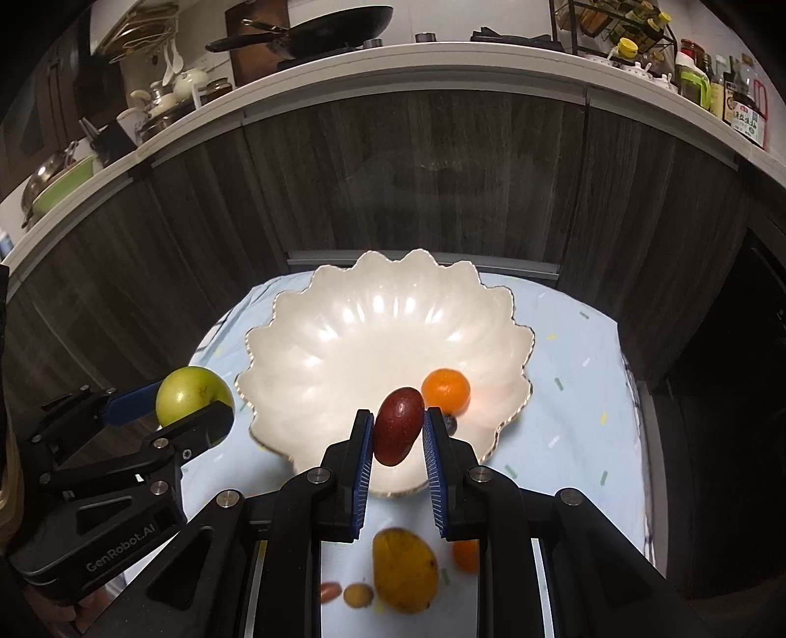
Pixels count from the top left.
How far from the camera would you say the apple is in m?
Answer: 0.128 m
What width must the gripper clear to close on the dark red oval fruit at (399,417) in m?
Answer: 0.018 m
